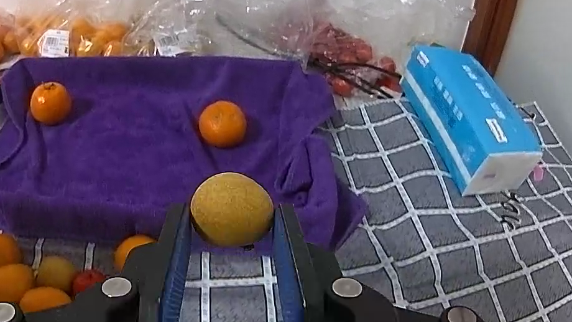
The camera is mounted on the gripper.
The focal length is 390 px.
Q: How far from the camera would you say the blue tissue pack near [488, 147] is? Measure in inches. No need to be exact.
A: Close to 10 in.
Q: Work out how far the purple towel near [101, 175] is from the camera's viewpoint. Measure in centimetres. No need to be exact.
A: The camera is 31 cm from the purple towel near [101, 175].
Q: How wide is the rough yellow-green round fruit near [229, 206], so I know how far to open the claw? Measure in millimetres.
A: Close to 26 mm.
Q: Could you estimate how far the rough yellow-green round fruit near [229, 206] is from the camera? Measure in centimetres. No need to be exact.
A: That's 11 cm.
